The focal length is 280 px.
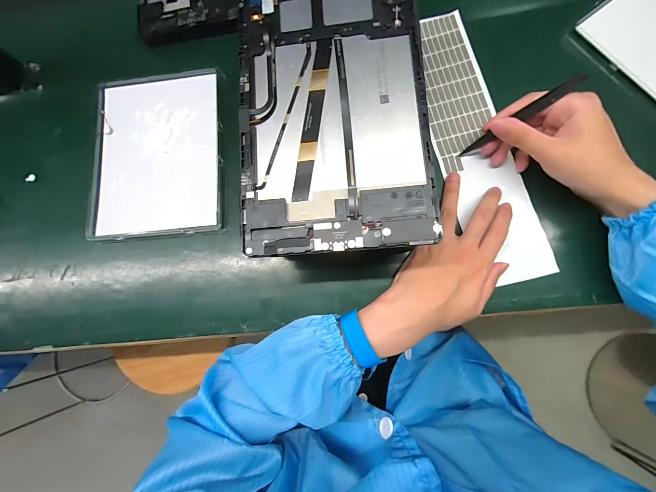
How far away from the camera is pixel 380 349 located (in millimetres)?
251

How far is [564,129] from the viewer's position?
0.259m

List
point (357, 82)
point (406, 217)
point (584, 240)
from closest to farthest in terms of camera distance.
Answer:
point (406, 217), point (357, 82), point (584, 240)

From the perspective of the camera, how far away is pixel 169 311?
0.324 metres

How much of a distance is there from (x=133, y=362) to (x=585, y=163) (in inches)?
33.69

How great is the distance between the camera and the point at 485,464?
0.237 m

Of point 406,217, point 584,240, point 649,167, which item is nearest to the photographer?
point 406,217

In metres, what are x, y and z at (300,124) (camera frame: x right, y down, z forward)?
(-0.022, -0.099, 0.226)

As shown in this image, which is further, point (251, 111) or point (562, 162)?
point (562, 162)

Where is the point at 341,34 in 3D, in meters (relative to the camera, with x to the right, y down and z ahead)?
(0.011, -0.177, 0.234)

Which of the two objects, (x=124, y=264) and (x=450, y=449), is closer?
(x=450, y=449)

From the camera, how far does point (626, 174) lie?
242 mm

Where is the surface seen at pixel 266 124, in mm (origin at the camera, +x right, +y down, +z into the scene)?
(-50, -100, 231)

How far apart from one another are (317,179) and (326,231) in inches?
1.67

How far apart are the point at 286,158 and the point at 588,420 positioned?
1297 millimetres

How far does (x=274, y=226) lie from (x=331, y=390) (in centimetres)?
15.6

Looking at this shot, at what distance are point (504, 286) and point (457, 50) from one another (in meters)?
0.283

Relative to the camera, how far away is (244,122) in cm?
22.9

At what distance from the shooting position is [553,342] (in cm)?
96.3

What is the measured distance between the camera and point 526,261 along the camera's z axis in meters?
0.291

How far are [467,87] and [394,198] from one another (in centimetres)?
22.9

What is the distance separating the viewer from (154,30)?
364mm

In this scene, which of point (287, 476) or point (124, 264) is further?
point (124, 264)
